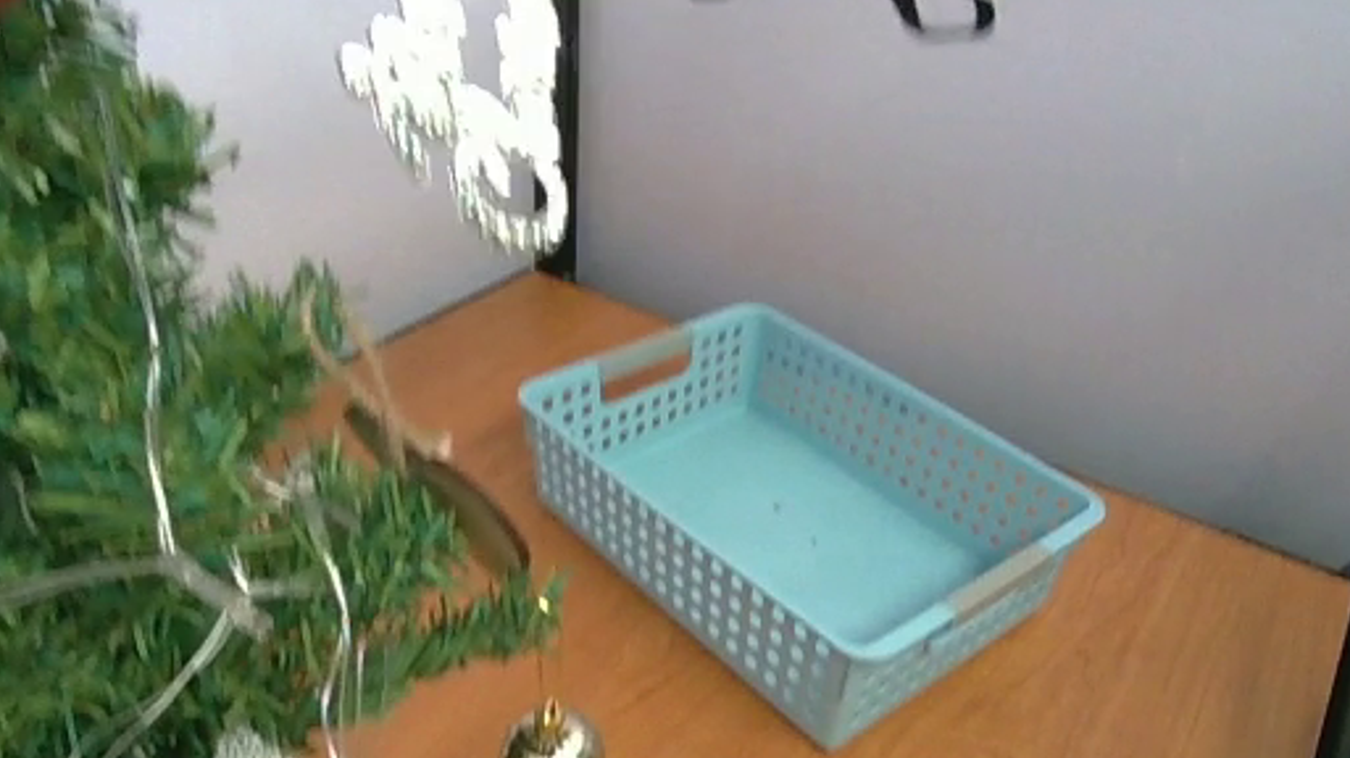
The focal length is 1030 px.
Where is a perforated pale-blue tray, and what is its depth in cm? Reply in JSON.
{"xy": [843, 538], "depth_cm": 66.3}
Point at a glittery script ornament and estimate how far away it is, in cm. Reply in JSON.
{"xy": [403, 72], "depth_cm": 20.0}
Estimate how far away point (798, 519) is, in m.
0.676
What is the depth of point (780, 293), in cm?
90.1
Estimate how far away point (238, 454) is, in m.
0.223
